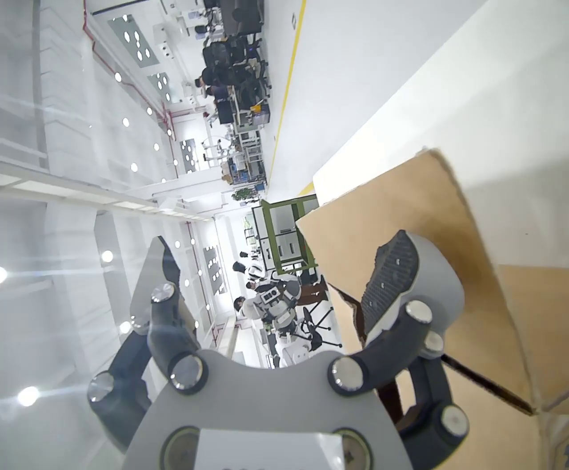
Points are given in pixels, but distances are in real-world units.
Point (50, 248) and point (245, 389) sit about 5.23 m from each other.
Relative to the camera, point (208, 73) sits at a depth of 3.93 m.
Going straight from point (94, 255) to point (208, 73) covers 4.32 m.
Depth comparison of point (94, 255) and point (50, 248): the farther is point (94, 255).
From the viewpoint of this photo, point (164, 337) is 0.07 m away.
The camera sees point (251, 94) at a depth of 4.19 m.
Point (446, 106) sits 0.23 m from the camera.
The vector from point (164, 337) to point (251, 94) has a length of 4.95 m.
